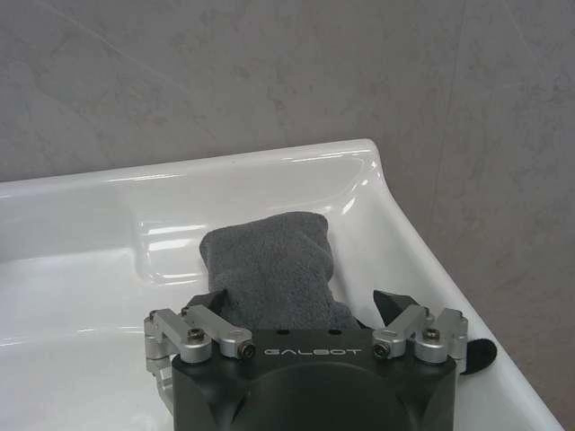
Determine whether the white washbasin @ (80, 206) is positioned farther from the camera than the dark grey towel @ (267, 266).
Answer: yes
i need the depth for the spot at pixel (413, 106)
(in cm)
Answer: Looking through the camera, the spot at pixel (413, 106) is about 32.2 cm away.
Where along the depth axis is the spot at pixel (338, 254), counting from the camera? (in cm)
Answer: In this image, the depth of the spot at pixel (338, 254) is roughly 28.0 cm.
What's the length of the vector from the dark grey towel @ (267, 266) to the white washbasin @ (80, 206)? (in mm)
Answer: In the real scene, the dark grey towel @ (267, 266) and the white washbasin @ (80, 206) are separated by 194 mm, point to point.
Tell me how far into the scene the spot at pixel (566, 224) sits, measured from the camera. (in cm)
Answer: From the viewpoint of this photo, the spot at pixel (566, 224) is 42.2 cm away.
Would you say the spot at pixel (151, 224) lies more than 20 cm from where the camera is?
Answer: yes
